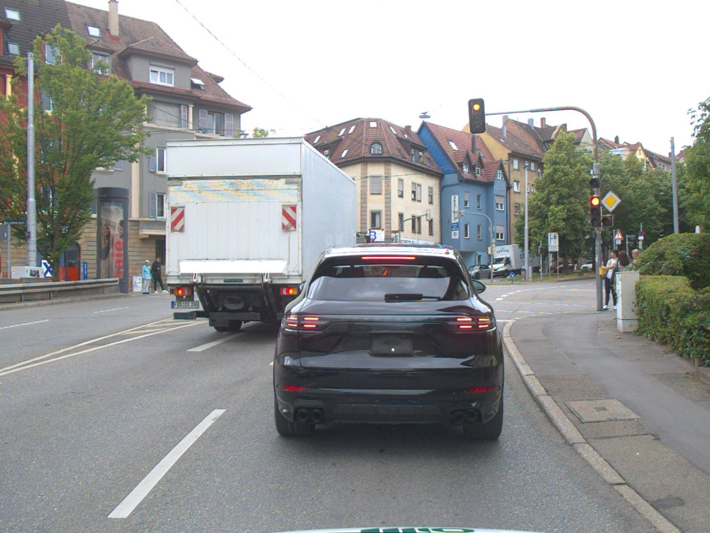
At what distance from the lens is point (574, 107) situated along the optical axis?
20.3 meters

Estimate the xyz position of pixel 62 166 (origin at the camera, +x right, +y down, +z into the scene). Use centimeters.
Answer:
(-1203, -391, 2991)

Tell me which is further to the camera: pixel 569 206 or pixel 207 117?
pixel 569 206

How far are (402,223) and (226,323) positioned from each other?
5741 cm

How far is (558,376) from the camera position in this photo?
28.3 ft

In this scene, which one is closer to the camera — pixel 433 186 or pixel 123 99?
pixel 123 99

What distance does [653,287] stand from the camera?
1056cm

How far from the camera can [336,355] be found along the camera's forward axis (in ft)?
18.7

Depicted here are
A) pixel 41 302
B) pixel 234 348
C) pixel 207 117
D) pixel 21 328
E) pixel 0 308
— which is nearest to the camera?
pixel 234 348

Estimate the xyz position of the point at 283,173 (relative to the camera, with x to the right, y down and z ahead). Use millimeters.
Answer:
(-1261, -1562, 12759)

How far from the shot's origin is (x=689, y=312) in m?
9.11

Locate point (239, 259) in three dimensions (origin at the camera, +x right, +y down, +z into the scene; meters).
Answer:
(-2.05, -0.12, 12.86)

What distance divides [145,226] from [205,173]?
1649 inches

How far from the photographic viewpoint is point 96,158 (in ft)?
91.0

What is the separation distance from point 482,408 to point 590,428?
148 cm

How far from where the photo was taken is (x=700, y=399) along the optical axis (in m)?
7.08

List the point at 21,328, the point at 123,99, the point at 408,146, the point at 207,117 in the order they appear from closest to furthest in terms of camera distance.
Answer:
the point at 21,328 → the point at 123,99 → the point at 207,117 → the point at 408,146

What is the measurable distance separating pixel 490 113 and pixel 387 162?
47.0 m

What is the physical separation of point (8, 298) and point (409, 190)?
52.2m

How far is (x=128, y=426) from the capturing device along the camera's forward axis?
22.2 ft

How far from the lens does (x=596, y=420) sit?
21.4 feet

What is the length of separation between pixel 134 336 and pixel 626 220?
207 ft
